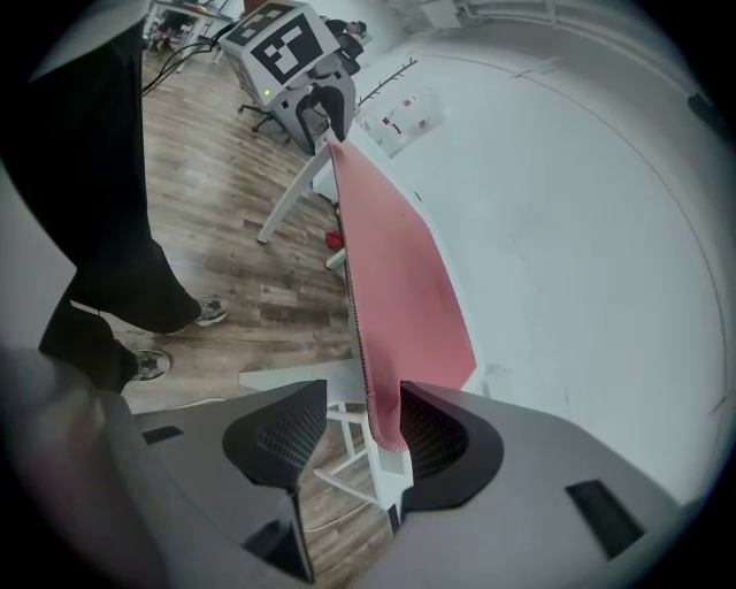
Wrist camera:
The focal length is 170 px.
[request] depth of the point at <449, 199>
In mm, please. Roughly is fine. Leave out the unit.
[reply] 882
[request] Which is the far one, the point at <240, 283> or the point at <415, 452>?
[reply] point at <240, 283>
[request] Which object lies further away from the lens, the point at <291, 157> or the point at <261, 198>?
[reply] point at <291, 157>
